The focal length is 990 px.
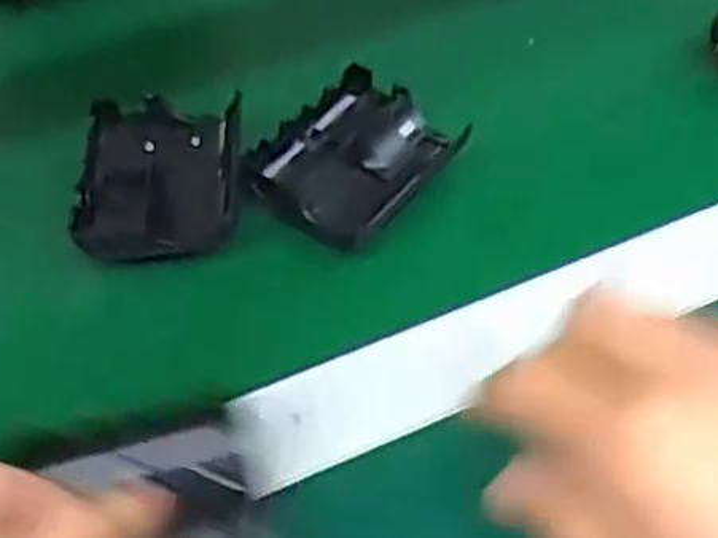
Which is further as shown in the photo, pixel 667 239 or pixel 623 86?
pixel 623 86

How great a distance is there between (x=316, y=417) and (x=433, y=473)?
0.160 ft

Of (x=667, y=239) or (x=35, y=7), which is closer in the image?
(x=667, y=239)

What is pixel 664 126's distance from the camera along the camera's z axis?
22.26 inches

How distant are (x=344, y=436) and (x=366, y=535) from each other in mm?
40

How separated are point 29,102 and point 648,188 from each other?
0.346 metres

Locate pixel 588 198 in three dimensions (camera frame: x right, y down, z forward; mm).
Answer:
(133, -41, 574)

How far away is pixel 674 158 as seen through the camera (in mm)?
565

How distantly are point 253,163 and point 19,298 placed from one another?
0.680 feet

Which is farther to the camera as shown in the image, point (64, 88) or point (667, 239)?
point (64, 88)

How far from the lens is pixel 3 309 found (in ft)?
1.832

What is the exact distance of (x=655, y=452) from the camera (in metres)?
0.224

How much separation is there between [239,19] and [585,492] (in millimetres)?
369

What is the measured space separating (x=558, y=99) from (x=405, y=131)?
16.2cm

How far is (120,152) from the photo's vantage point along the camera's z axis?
453 mm

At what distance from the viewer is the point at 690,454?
22.1 centimetres

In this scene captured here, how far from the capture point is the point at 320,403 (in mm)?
378

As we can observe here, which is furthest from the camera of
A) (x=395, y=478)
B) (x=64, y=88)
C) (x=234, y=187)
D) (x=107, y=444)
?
(x=64, y=88)

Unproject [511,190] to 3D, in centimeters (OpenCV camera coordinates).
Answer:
(8.8, -4.6, 57.3)

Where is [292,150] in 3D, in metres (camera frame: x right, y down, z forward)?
(-0.030, -0.052, 0.440)

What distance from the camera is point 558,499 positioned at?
0.843 feet

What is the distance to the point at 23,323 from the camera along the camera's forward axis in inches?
22.17

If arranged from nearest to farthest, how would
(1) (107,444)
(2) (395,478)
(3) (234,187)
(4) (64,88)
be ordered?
(1) (107,444)
(2) (395,478)
(3) (234,187)
(4) (64,88)
